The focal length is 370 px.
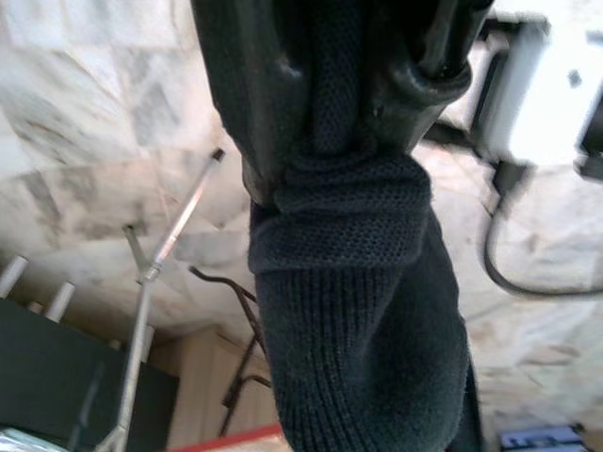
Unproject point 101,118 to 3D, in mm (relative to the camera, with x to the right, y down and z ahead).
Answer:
(-503, -294, 929)

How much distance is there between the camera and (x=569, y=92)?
0.479ft

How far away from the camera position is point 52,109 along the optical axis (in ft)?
2.995

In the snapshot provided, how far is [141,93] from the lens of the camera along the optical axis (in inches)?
35.07

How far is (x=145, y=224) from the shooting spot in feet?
3.883

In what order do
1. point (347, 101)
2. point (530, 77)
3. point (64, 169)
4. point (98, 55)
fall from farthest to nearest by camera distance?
point (64, 169)
point (98, 55)
point (530, 77)
point (347, 101)

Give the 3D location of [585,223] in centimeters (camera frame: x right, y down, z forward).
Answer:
(92.5, -3.9, 120.8)

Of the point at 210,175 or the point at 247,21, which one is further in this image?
the point at 210,175

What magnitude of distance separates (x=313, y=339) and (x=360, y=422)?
21mm

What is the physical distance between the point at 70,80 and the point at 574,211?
4.794ft

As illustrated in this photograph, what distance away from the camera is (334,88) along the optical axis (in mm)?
60

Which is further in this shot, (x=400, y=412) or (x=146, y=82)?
(x=146, y=82)

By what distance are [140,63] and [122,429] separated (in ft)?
2.611

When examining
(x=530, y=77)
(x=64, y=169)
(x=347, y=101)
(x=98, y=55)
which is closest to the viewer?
(x=347, y=101)

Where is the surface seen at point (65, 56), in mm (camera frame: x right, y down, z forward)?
(-533, -405, 834)

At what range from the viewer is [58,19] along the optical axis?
78.5 centimetres

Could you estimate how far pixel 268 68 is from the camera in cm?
6.5

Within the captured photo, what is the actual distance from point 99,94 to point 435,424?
1034mm

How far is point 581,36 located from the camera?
138 mm

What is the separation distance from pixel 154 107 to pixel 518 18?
918mm

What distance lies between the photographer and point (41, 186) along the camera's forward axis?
106.6 centimetres
